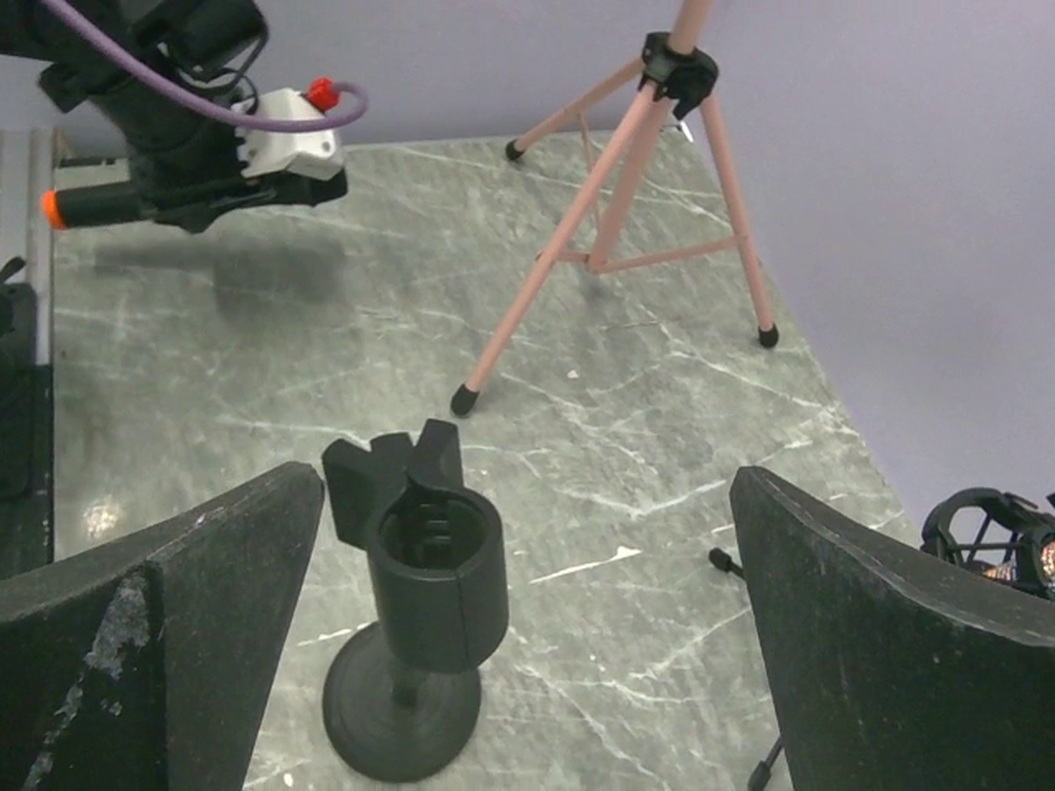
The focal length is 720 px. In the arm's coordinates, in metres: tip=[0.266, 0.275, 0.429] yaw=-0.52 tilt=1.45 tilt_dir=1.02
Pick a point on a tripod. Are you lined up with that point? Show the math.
Tripod: pixel (678, 70)
Where the gripper would land if lowered straight down: (475, 598)
Error right in the picture ~ 0.128 m
Error up in the picture ~ 0.403 m
Picture right, in the arm's axes = (cos(yaw), sin(yaw)) = (cos(-0.52), sin(-0.52)) = (0.868, -0.497)
Picture up, in the arm's axes = (-sin(yaw), cos(yaw)) = (0.497, 0.868)
Move = error right * picture right + error up * picture up = 0.128 * (0.868, -0.497) + 0.403 * (0.497, 0.868) = (0.311, 0.286) m
New position = tip + move = (0.266, 0.275) + (0.311, 0.286) = (0.577, 0.561) m
Distance to move = sqrt(0.311**2 + 0.286**2) = 0.423 m
Lined up (within 0.02 m)? 0.423 >= 0.02, so no
